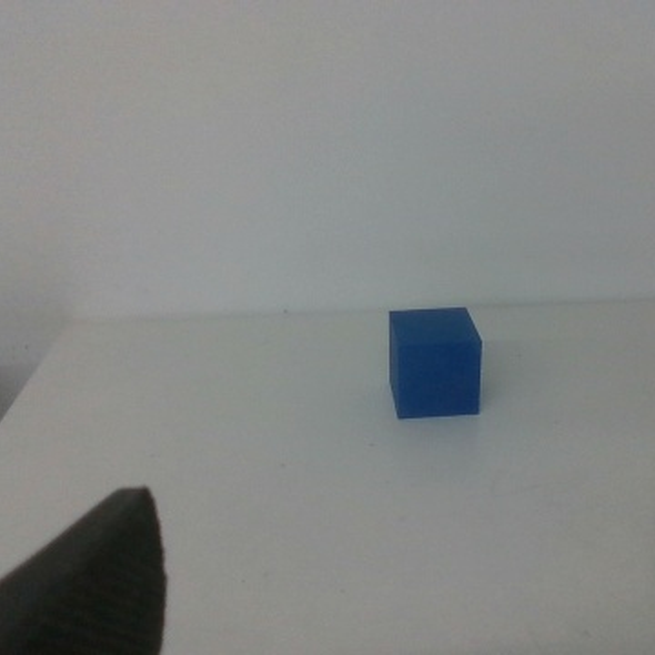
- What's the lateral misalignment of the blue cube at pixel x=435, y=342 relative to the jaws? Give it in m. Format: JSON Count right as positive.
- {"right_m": 0.022}
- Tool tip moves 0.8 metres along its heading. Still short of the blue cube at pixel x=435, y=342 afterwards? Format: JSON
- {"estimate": false}
